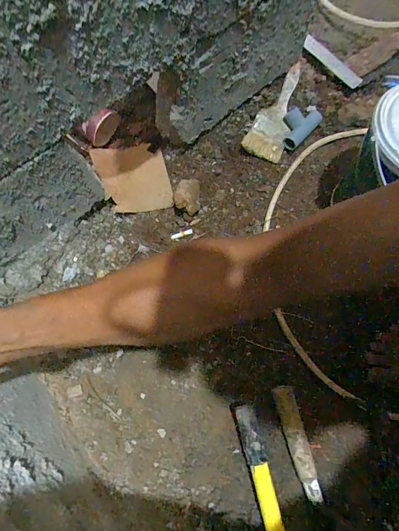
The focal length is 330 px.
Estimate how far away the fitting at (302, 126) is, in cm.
63.3
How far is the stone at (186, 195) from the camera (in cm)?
61.0
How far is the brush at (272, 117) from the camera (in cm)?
63.2
